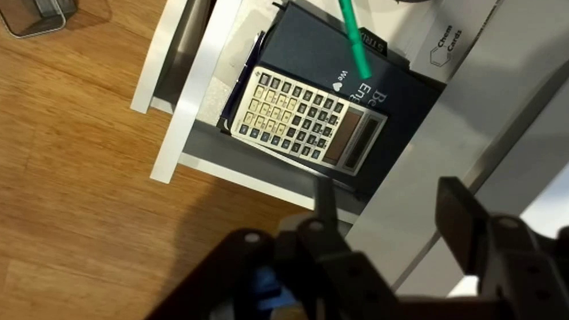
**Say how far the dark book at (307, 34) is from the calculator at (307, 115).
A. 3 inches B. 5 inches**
A

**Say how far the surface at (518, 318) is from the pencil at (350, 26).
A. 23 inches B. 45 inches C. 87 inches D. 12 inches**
D

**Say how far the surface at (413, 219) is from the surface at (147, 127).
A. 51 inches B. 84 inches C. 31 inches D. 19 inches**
C

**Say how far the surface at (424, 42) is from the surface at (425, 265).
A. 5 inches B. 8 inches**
B

